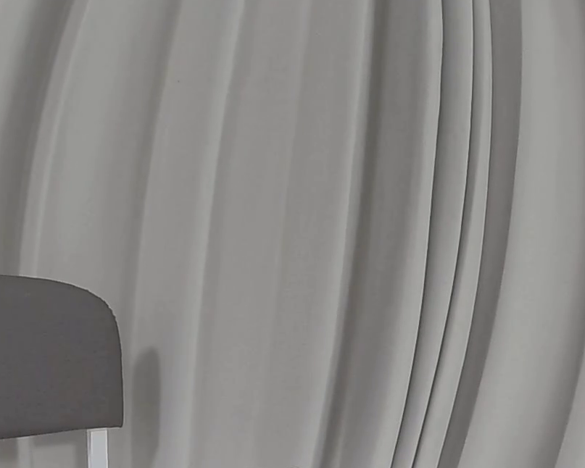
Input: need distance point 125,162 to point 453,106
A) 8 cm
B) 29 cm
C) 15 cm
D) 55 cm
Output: D
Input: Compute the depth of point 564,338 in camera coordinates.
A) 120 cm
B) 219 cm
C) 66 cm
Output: C
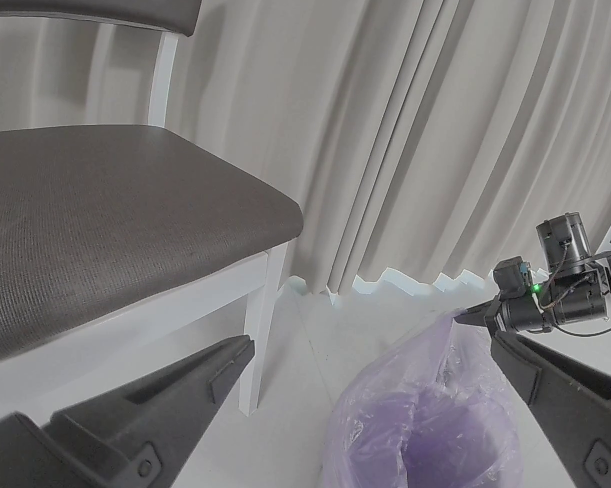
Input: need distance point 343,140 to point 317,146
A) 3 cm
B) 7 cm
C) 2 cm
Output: B
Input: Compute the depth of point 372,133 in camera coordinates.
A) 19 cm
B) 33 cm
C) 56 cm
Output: C
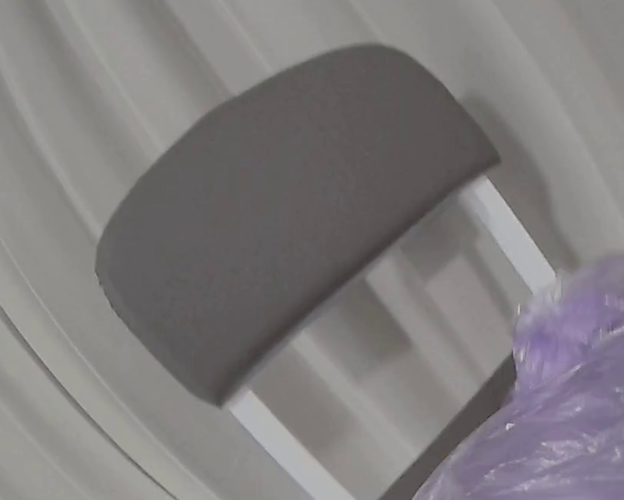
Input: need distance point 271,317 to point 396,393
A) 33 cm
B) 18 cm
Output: A
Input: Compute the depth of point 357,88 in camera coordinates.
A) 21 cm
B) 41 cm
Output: B
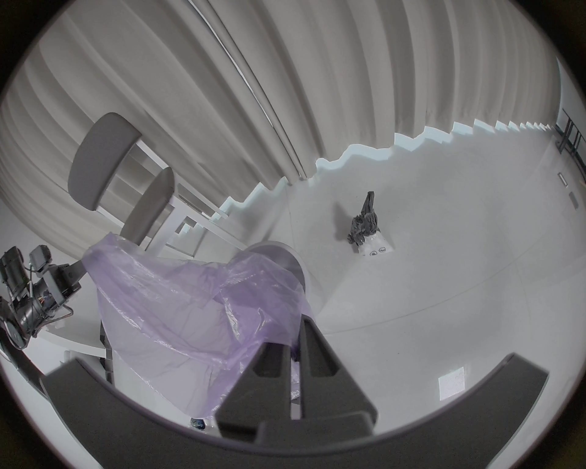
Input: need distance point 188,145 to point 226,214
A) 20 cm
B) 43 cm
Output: B
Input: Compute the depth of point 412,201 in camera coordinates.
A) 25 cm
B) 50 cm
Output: B
